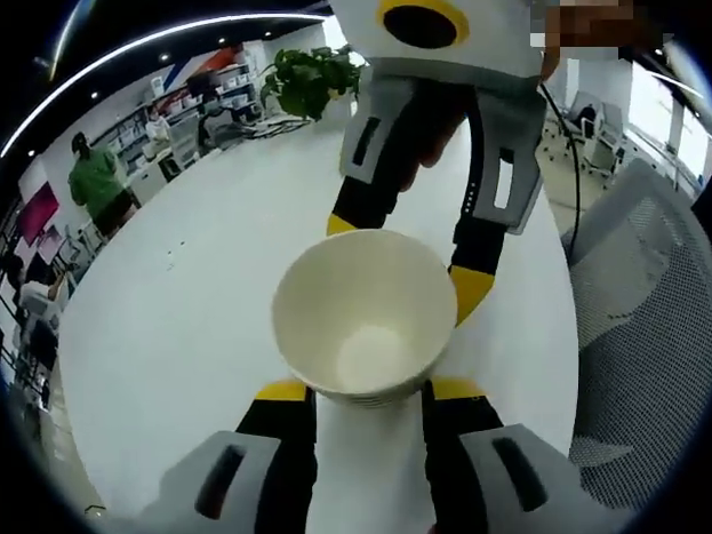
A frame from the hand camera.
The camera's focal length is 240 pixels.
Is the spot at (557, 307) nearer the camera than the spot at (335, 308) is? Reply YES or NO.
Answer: NO
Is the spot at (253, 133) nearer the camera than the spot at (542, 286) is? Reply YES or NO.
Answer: NO
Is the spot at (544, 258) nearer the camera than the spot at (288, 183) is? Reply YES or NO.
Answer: YES
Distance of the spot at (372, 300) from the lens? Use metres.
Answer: ~0.124 m
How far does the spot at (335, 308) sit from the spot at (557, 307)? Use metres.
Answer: ~0.231 m
